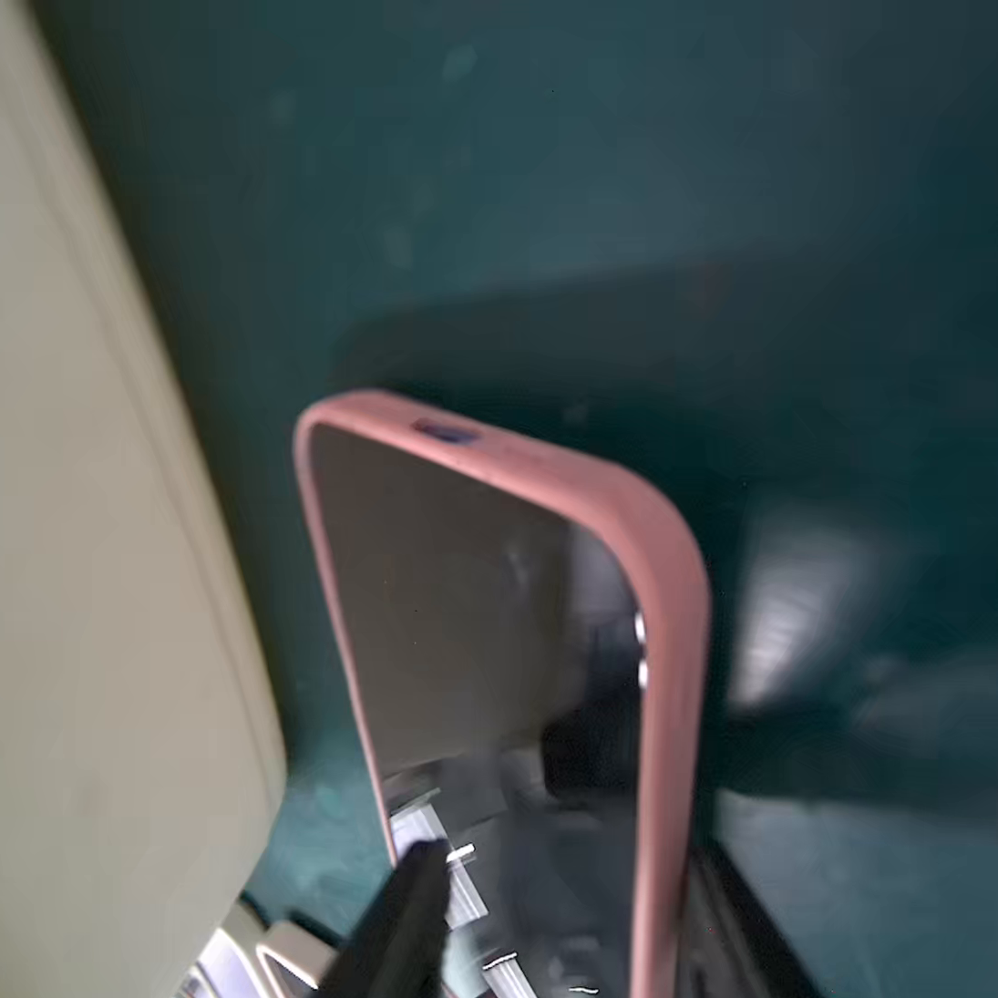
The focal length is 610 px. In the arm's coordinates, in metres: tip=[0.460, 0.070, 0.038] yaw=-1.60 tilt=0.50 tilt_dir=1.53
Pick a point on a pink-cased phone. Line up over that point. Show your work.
Pink-cased phone: at (581, 488)
Where the gripper would land: (606, 783)
Offset right in the image ≈ 0.001 m
Offset up in the image ≈ 0.060 m
Image right, in the arm's axes = (cos(yaw), sin(yaw)) = (cos(-1.60), sin(-1.60)) = (-0.029, -1.000)
Image up, in the arm's axes = (-sin(yaw), cos(yaw)) = (1.000, -0.029)
Move = offset right × image right + offset up × image up = 0.001 × (-0.029, -1.000) + 0.060 × (1.000, -0.029) = (0.060, -0.003) m
Target = tip + move = (0.460, 0.070) + (0.060, -0.003) = (0.520, 0.067) m
Distance to move = √(0.060² + (-0.003)²) = 0.060 m
Lined up to begin with (within 0.02 m)? 0.060 ≥ 0.02, so no
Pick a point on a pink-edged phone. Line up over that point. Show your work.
Pink-edged phone: at (508, 521)
Where the gripper would land: (606, 783)
Offset right in the image ≈ -0.009 m
Offset up in the image ≈ 0.054 m
Image right, in the arm's axes = (cos(yaw), sin(yaw)) = (cos(-1.60), sin(-1.60)) = (-0.029, -1.000)
Image up, in the arm's axes = (-sin(yaw), cos(yaw)) = (1.000, -0.029)
Move = offset right × image right + offset up × image up = -0.009 × (-0.029, -1.000) + 0.054 × (1.000, -0.029) = (0.054, 0.007) m
Target = tip + move = (0.460, 0.070) + (0.054, 0.007) = (0.514, 0.077) m
Distance to move = √(0.054² + 0.007²) = 0.054 m
Lined up to begin with (within 0.02 m)? 0.054 ≥ 0.02, so no
